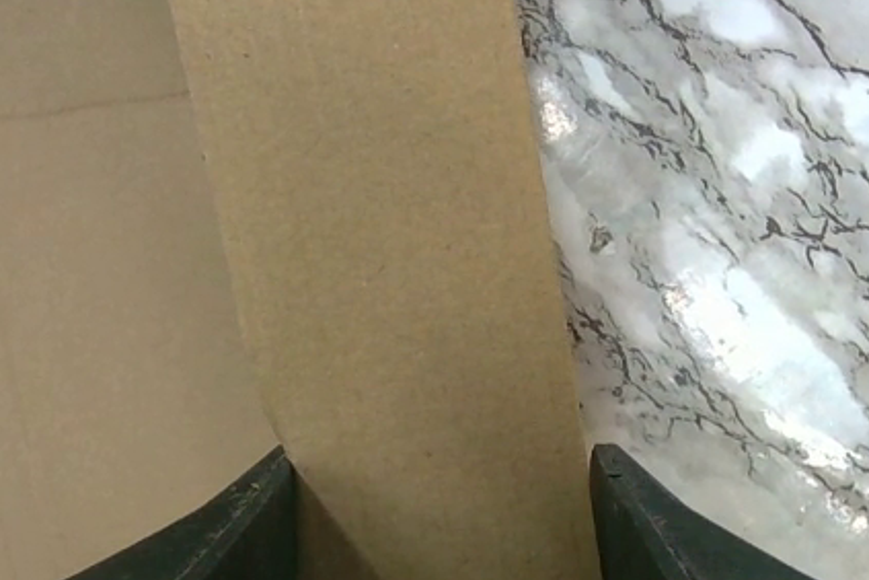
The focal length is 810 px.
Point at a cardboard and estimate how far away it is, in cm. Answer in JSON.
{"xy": [346, 21], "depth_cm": 11.9}
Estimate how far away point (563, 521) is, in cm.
12.8
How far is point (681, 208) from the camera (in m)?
0.204
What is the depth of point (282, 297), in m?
0.125
